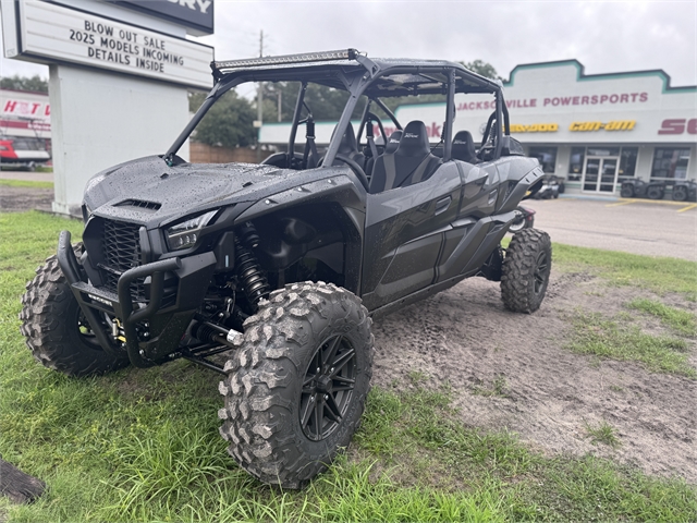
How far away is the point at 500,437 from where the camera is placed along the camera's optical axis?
2.93 m

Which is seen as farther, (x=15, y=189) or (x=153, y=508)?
(x=15, y=189)

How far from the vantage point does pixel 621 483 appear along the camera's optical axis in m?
2.60

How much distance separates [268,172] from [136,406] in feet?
5.24

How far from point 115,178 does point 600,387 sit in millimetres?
3487

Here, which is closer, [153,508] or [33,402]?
[153,508]

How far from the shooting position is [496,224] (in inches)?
191

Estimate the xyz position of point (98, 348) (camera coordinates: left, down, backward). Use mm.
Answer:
(1620, 561, -3422)

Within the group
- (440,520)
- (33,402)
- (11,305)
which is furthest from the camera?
(11,305)

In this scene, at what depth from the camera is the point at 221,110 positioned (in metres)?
34.7

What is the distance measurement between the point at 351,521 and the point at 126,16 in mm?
11792

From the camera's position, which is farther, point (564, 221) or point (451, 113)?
point (564, 221)

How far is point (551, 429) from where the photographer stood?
122 inches

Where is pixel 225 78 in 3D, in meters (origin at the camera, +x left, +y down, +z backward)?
(0.89, -1.33, -3.84)

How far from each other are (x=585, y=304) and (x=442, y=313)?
5.79ft

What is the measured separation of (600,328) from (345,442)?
10.9ft

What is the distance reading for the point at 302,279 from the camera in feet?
11.2

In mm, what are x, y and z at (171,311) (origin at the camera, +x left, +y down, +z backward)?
(832, 233, -2480)

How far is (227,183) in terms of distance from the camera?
276cm

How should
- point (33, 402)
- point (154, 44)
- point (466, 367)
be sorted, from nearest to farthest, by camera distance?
point (33, 402), point (466, 367), point (154, 44)

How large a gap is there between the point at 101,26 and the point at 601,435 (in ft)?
36.4

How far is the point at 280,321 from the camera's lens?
248 cm

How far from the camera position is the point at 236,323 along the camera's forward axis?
312 cm
